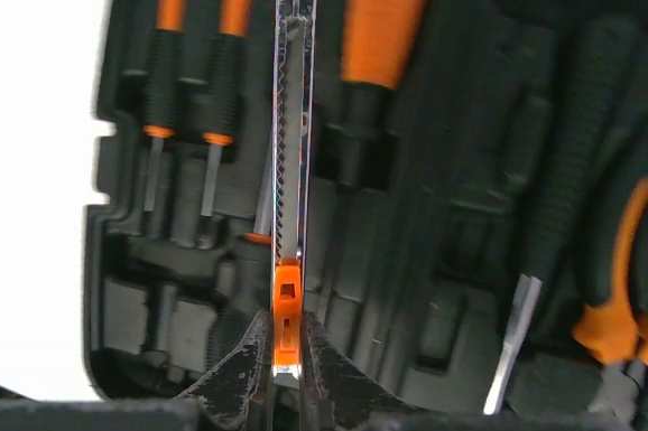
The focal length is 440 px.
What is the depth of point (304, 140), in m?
0.124
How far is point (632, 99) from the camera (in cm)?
17.0
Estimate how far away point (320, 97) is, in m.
0.192
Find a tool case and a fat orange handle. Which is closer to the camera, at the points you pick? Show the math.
Tool case: pixel (425, 284), depth ≈ 19.3 cm
Fat orange handle: pixel (380, 27), depth ≈ 17.2 cm
Depths: 17.2 < 19.3
Answer: fat orange handle
